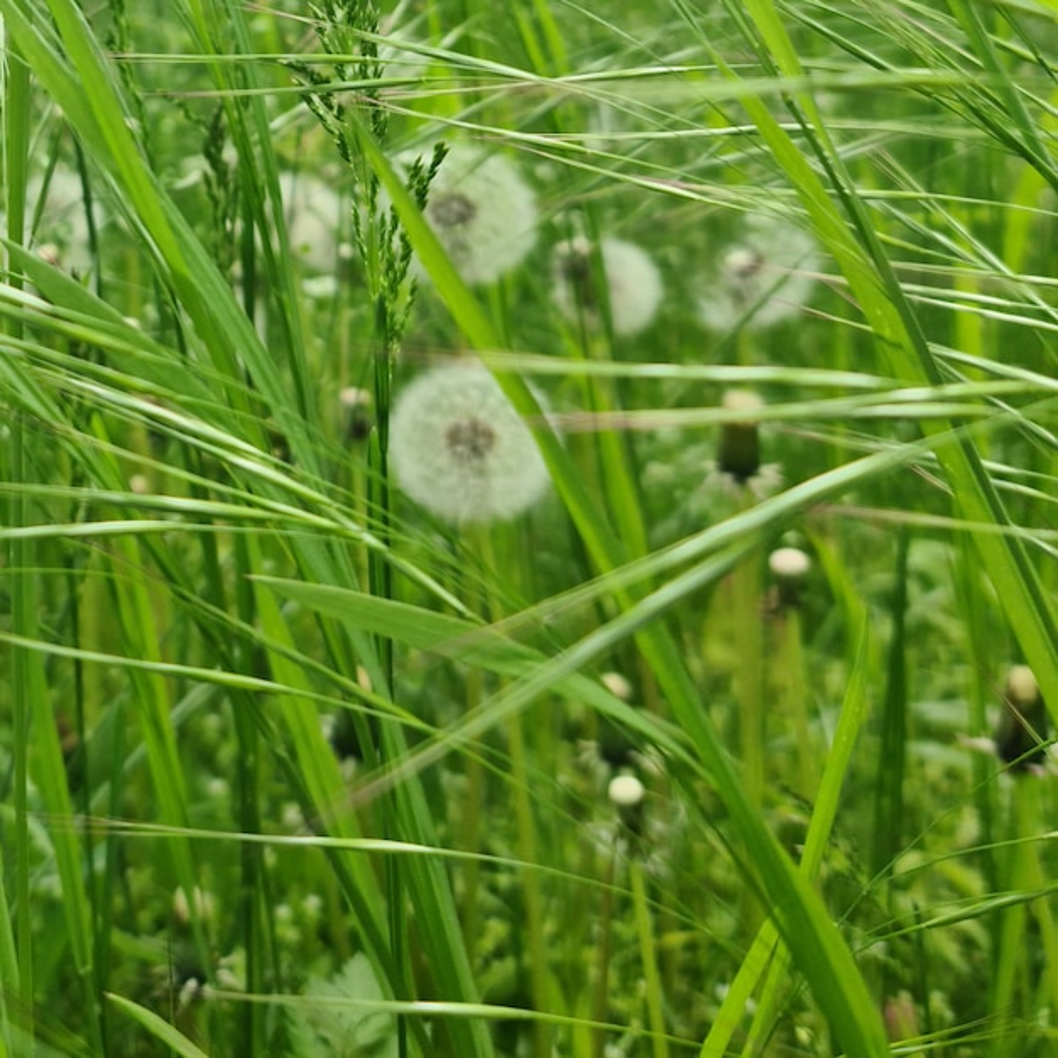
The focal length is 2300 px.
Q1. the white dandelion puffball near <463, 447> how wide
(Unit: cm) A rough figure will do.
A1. 5 centimetres.

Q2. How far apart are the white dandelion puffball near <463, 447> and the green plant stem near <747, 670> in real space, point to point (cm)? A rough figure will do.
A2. 11 centimetres.

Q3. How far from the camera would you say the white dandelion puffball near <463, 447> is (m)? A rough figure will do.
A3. 0.64 metres.

